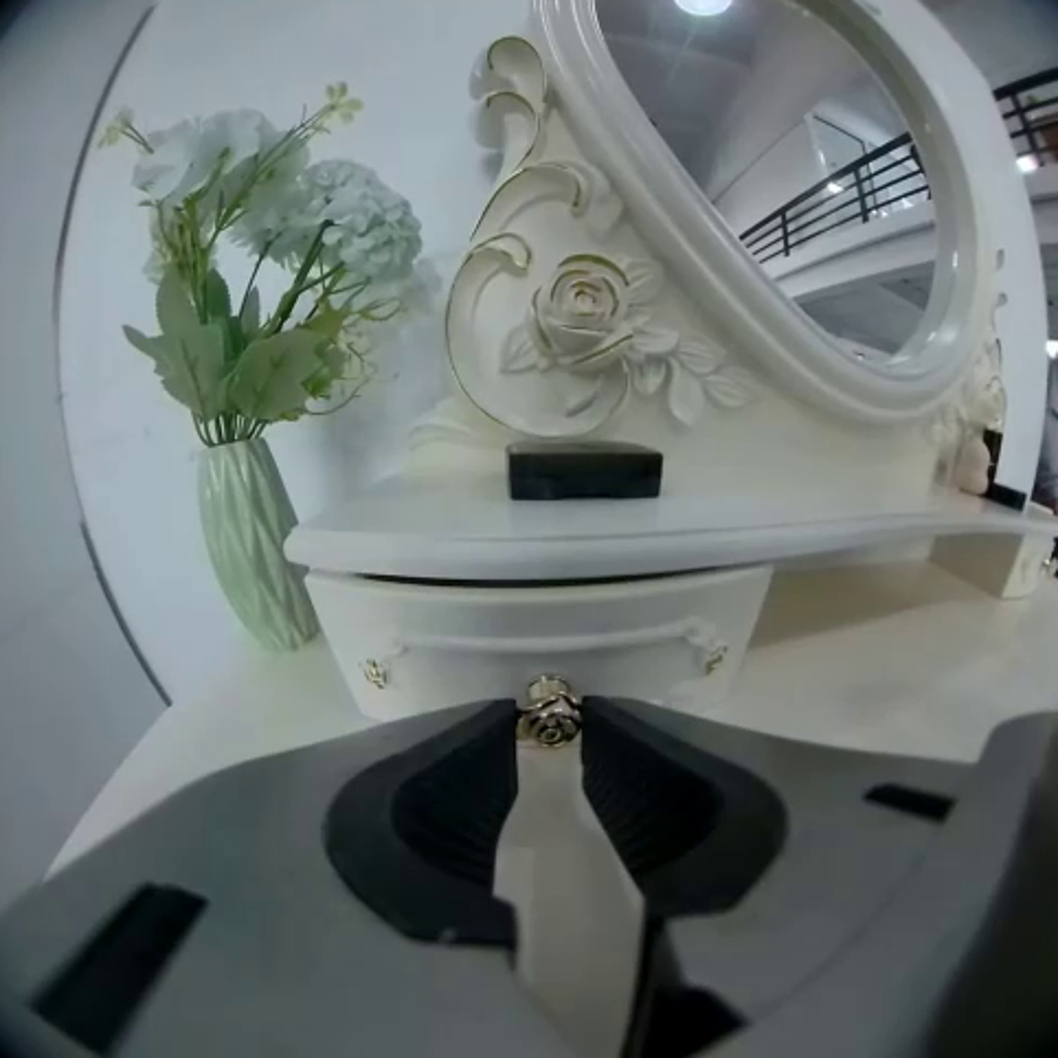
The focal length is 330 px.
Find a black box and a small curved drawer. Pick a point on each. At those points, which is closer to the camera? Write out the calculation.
Black box: at (587, 470), depth ≈ 12.4 cm
Small curved drawer: at (541, 624), depth ≈ 10.3 cm
Comparison: 10.3 < 12.4
Closer: small curved drawer
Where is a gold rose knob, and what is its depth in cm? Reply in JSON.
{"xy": [549, 712], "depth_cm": 9.9}
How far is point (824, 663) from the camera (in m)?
0.15
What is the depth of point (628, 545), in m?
0.09
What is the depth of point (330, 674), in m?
0.15
